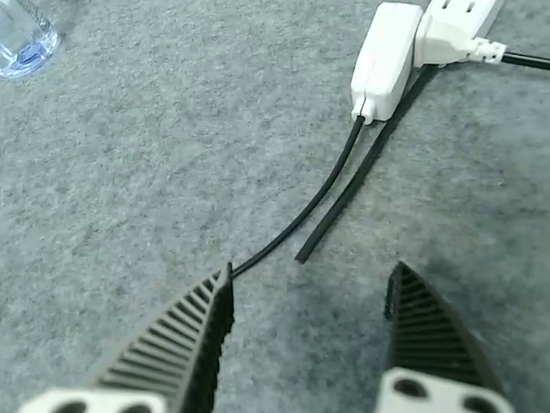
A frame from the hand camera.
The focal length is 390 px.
Say how far pixel column 217, row 190 is from pixel column 97, row 73. In cm, please. Round it.
about 16 cm
Under 50 cm from the camera, pixel column 97, row 73?
yes
Would pixel column 64, row 355 be more than 37 cm from the camera in this shot?
no
Depth of pixel column 217, row 190 from the viewer? In cm, please. Round it.
about 21 cm
From pixel column 467, row 240, how far is pixel column 216, row 265? In cm, please. Round it.
about 11 cm
